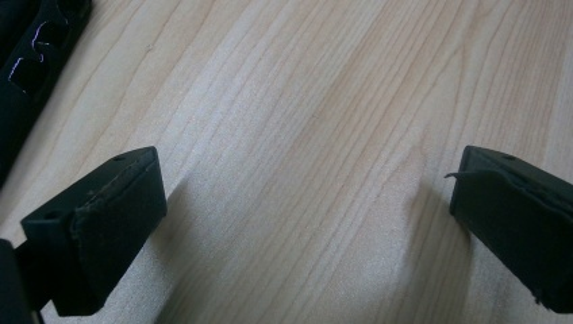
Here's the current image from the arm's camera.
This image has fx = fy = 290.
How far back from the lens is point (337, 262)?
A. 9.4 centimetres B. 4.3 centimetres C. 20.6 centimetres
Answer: A
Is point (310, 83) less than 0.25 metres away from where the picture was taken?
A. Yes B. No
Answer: A
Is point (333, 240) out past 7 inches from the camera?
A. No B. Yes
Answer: A
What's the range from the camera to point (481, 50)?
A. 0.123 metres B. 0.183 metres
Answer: A
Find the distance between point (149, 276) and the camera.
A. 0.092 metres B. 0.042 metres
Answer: A
